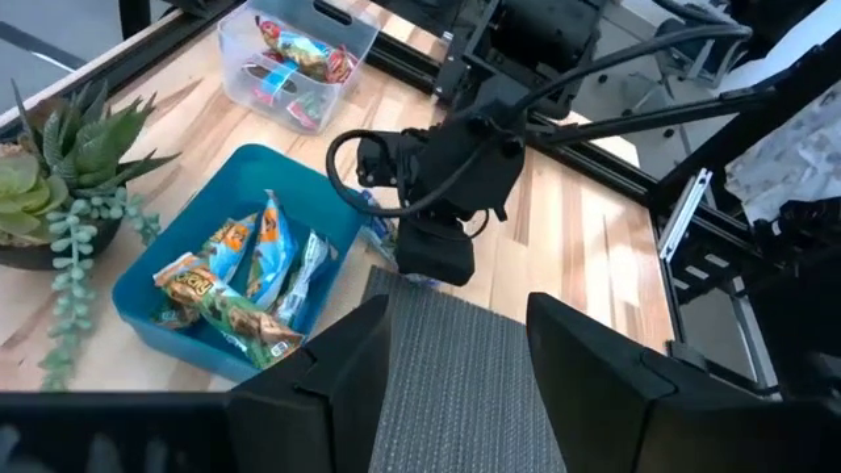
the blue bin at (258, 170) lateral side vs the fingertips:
Left.
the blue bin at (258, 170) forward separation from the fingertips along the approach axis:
30 cm.
